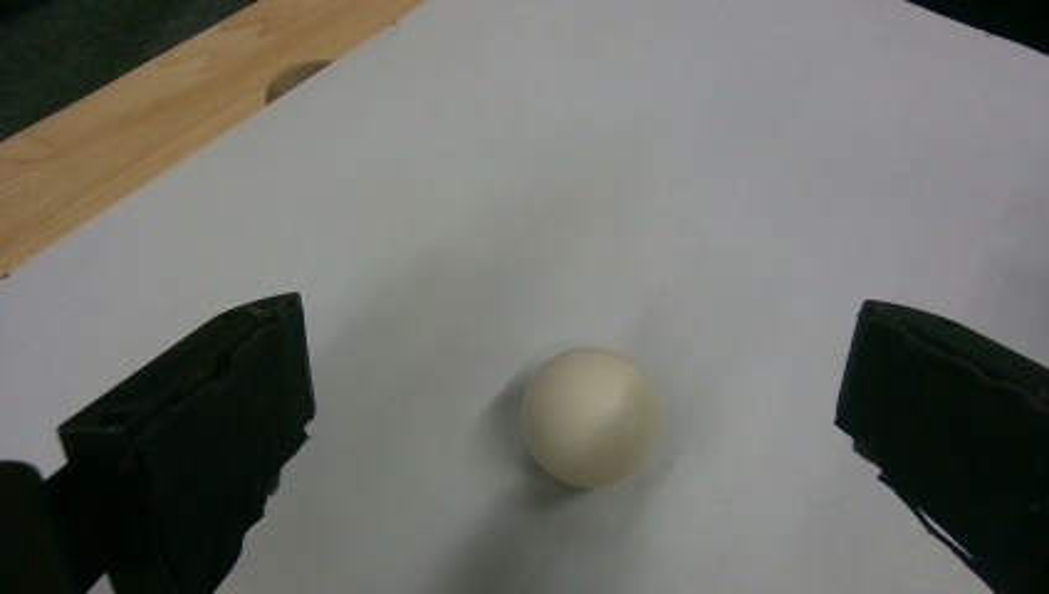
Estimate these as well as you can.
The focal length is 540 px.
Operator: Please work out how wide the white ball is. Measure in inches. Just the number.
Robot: 1.5
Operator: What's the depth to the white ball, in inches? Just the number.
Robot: 5.6
